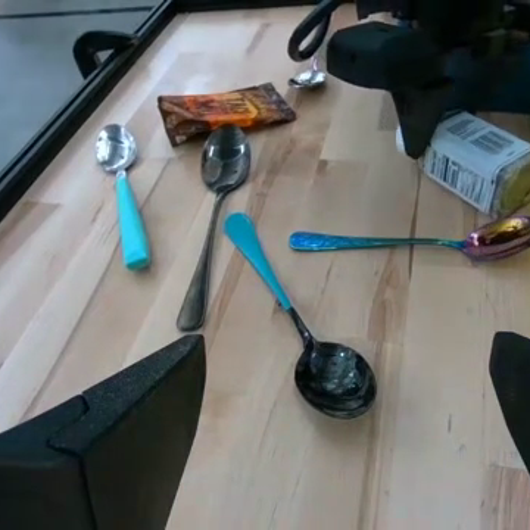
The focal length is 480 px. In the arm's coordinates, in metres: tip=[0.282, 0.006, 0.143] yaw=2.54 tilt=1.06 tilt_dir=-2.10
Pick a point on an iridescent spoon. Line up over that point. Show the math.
Iridescent spoon: pixel (510, 234)
Spot straight below the gripper: (372, 521)
Offset right in the picture ≈ 0.106 m
Offset up in the picture ≈ 0.164 m
Picture right, in the arm's axes = (cos(yaw), sin(yaw)) = (cos(2.54), sin(2.54)) = (-0.824, 0.566)
Picture up, in the arm's axes = (-sin(yaw), cos(yaw)) = (-0.566, -0.824)
Move = offset right × picture right + offset up × picture up = 0.106 × (-0.824, 0.566) + 0.164 × (-0.566, -0.824) = (-0.180, -0.075) m
Target = tip + move = (0.282, 0.006) + (-0.180, -0.075) = (0.102, -0.069) m
Distance to move = √((-0.180)² + (-0.075)²) = 0.195 m
Lined up to begin with (within 0.02 m)? 0.195 ≥ 0.02, so no
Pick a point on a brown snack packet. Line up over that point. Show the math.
Brown snack packet: pixel (248, 108)
Spot straight below the gripper: (372, 521)
Offset right in the picture ≈ -0.088 m
Offset up in the picture ≈ 0.370 m
Picture right, in the arm's axes = (cos(yaw), sin(yaw)) = (cos(2.54), sin(2.54)) = (-0.824, 0.566)
Picture up, in the arm's axes = (-sin(yaw), cos(yaw)) = (-0.566, -0.824)
Move = offset right × picture right + offset up × picture up = -0.088 × (-0.824, 0.566) + 0.370 × (-0.566, -0.824) = (-0.137, -0.355) m
Target = tip + move = (0.282, 0.006) + (-0.137, -0.355) = (0.145, -0.349) m
Distance to move = √((-0.137)² + (-0.355)²) = 0.381 m
Lined up to begin with (within 0.02 m)? 0.381 ≥ 0.02, so no
